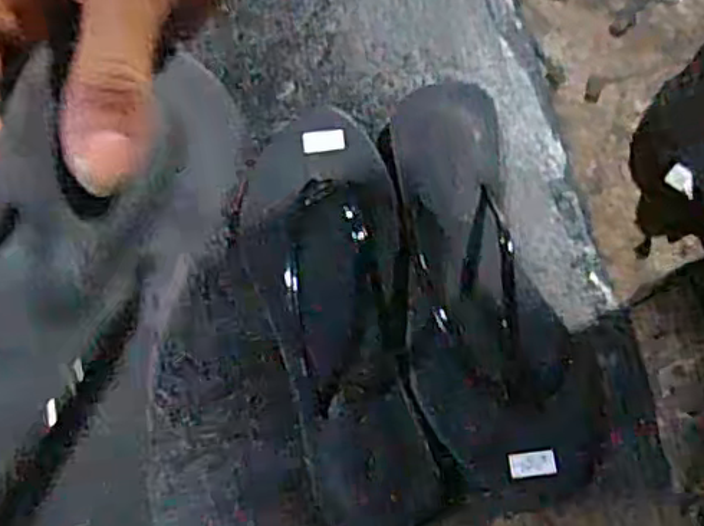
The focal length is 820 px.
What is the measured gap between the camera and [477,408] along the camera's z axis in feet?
1.575

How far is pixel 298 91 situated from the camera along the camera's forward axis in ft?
1.670

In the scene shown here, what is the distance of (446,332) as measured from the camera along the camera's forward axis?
489 millimetres

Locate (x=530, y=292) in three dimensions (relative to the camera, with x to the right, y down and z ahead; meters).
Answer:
(0.108, 0.018, 0.496)

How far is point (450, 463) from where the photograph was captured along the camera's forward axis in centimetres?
47.2

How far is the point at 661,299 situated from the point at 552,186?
9.4cm

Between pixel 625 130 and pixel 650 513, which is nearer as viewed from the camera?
pixel 650 513

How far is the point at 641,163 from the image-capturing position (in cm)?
50.5

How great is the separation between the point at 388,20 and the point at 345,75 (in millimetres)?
49

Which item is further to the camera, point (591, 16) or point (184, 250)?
point (591, 16)

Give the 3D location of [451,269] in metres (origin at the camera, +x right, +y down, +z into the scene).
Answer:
(0.061, 0.004, 0.497)

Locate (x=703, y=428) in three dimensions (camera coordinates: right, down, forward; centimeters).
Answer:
(19.9, 9.4, 46.7)

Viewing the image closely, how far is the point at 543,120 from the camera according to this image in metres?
0.515

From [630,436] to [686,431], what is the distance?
0.031m

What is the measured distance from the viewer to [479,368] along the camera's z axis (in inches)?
19.09

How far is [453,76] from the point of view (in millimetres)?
521

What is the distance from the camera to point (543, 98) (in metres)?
0.518

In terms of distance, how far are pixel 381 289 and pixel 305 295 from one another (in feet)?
0.151

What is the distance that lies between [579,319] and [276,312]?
0.181 metres

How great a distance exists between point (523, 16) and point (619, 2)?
62 mm
